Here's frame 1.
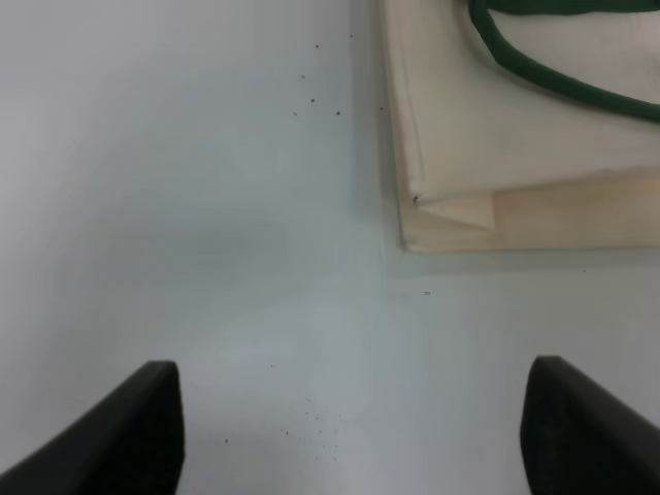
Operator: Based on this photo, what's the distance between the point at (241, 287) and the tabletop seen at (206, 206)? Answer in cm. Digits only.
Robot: 6.4
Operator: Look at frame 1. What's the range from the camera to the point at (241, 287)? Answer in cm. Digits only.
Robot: 37.0
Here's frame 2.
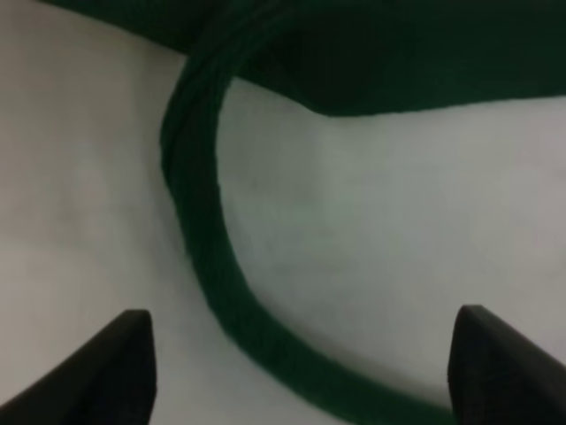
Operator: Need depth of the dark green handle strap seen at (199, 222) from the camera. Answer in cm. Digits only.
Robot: 21.5
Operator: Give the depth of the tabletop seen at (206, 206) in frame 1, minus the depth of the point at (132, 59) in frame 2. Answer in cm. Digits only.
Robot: 20.0
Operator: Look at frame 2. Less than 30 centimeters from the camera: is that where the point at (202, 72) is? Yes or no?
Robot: Yes
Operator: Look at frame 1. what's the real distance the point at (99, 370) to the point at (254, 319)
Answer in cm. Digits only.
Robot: 8.7
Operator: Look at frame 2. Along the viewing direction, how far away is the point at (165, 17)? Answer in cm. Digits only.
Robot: 18.9
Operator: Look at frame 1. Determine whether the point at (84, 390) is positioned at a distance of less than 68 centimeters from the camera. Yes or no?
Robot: Yes
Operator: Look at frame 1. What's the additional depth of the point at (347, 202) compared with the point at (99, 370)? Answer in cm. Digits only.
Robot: 6.1
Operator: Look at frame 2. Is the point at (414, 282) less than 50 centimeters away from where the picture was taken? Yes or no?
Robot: Yes
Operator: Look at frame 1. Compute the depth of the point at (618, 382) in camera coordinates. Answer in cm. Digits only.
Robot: 34.1
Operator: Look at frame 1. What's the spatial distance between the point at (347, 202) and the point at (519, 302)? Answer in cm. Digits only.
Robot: 12.3
